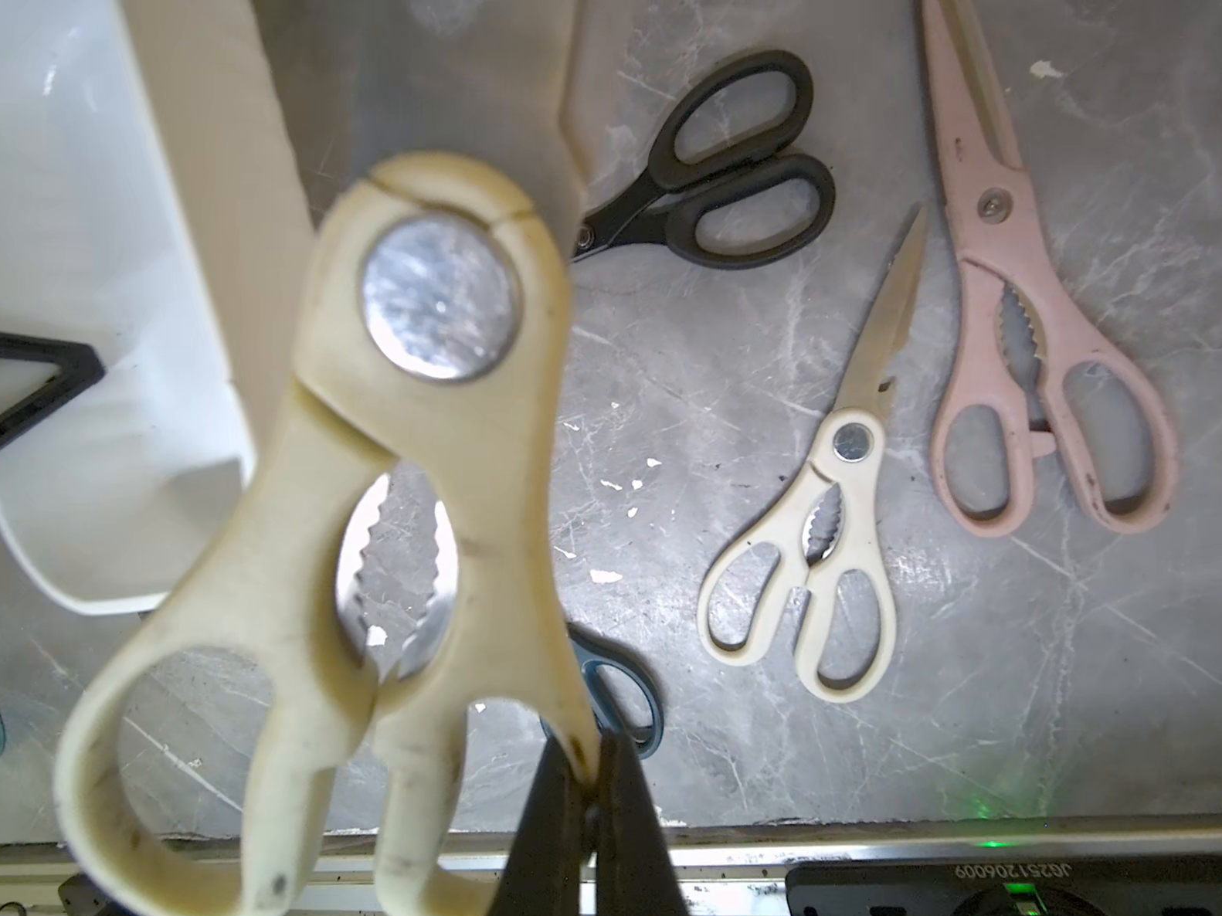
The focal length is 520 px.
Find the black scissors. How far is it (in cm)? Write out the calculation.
Location: (599, 654)
Opposite edges: (607, 642), (644, 757)
Size in pixels = √((644 - 607)² + (757 - 642)²) = 121 px
Real size ≈ 6.2 cm
Depth = focal length · real size / size in pixels = 520 · 6.2 / 121 = 26.6 cm
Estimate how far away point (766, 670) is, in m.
0.253
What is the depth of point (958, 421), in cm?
21.2
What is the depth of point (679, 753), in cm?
27.4
